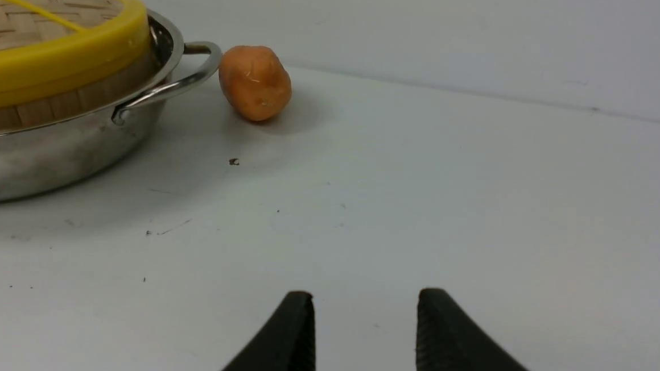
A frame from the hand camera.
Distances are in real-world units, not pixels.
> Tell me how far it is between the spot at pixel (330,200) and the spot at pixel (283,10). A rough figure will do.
approx 28 cm
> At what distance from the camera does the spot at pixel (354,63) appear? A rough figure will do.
Close to 59 cm.
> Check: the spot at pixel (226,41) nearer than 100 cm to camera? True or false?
true
